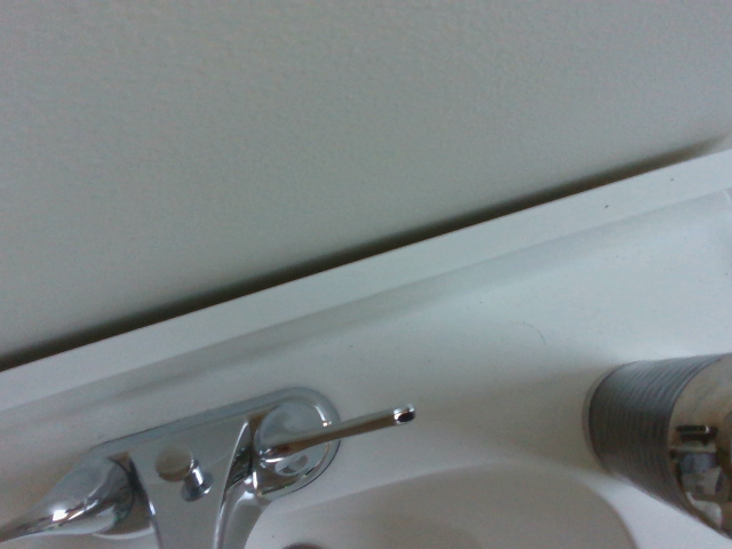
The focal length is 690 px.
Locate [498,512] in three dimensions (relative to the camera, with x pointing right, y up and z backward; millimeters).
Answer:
(69, -130, -369)

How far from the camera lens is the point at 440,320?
36.9 cm

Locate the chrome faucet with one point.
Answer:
[216, 470]

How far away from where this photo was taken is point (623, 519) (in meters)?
0.364

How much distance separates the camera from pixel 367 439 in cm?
36.9

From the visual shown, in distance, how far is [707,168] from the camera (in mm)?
320

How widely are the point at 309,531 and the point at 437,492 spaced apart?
71mm

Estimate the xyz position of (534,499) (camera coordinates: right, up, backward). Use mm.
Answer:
(88, -122, -367)

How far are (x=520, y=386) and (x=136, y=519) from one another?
0.201 m

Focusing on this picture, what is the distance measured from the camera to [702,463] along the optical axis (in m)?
0.254

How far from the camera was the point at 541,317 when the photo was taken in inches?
14.49

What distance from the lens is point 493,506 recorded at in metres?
0.369

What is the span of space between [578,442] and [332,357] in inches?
5.35

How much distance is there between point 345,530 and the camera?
0.371m

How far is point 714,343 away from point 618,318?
0.168 feet
